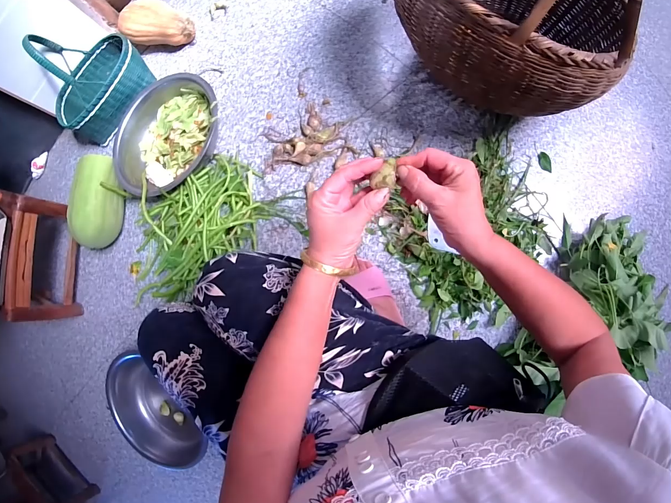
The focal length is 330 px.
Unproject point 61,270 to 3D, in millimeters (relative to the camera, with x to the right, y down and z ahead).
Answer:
(-907, 77, 822)

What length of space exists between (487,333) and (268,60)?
87.3cm

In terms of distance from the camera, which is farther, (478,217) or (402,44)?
(402,44)

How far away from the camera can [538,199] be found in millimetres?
658

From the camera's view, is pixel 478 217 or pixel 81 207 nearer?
pixel 478 217

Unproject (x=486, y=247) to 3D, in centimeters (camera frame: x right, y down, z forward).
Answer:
(14.3, -0.3, 29.1)

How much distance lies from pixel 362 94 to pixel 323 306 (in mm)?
583

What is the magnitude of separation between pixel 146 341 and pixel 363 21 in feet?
2.879

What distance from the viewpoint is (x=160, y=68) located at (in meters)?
0.817

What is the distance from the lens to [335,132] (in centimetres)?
72.9

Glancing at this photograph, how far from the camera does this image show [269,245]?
749 mm

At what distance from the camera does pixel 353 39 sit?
0.735 meters

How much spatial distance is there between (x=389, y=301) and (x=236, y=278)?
0.370 m

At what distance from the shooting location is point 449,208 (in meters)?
0.290

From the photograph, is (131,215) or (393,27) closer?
(393,27)

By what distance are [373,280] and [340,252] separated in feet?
1.167

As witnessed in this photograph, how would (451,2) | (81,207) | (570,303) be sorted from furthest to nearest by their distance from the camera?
(81,207) > (451,2) > (570,303)

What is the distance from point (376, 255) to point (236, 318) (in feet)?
1.345

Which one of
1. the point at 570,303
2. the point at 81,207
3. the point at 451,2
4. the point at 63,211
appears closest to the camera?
the point at 570,303

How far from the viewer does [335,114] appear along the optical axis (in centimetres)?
73.7

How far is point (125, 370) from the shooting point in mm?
730

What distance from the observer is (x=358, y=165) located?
31.5 centimetres

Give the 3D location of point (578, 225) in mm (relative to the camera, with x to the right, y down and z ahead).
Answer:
(587, -55, 640)
